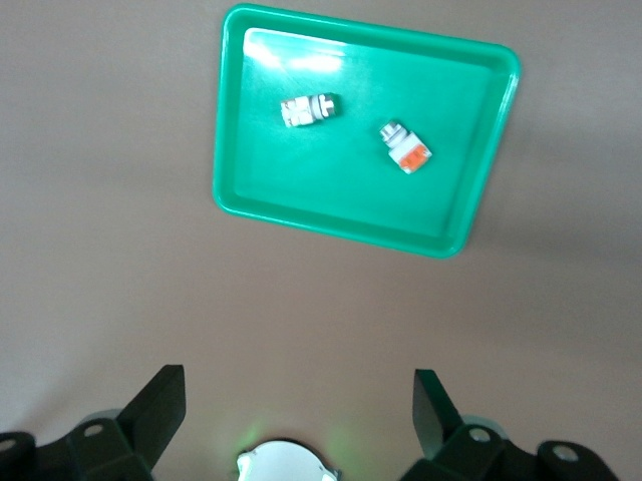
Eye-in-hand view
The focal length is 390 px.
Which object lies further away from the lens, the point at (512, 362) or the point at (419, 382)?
the point at (512, 362)

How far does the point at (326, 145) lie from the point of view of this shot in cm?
49.7cm

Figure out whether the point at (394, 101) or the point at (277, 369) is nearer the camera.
the point at (394, 101)

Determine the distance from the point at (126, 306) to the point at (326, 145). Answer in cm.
42.6cm

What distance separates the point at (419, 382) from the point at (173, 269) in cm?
53.3cm

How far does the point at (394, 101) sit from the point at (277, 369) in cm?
44.9cm

